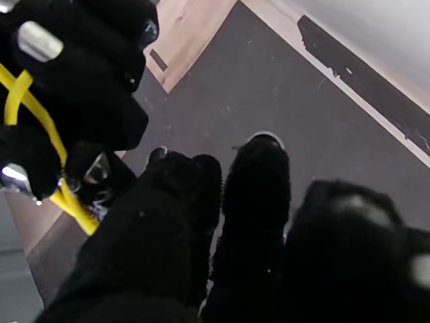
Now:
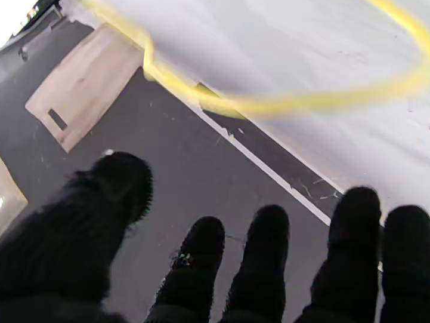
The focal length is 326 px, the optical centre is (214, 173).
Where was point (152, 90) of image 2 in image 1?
[251, 26]
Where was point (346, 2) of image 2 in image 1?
out of view
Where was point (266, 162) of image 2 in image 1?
[378, 108]
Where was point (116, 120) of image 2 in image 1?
[213, 60]
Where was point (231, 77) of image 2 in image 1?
[346, 7]
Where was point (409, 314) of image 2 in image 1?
on the gripper
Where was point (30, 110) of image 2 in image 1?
hidden
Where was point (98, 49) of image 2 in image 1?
out of view
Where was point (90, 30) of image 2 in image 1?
out of view
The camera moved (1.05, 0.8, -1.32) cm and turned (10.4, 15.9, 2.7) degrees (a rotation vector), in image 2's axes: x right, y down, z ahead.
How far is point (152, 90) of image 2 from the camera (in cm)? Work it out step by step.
In image 1: (251, 26)
Lens distortion: small
With the camera's turn undone = (251, 26) rotated by (-10.4, -15.9, -2.7) degrees = (155, 92)
Parallax in x = 155 - 152 = 3 px, too small to triangulate
Estimated depth ~ 80.0 cm
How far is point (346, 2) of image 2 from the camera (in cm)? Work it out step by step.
In image 1: out of view, so can't triangulate
Estimated depth ~ 19.1 cm
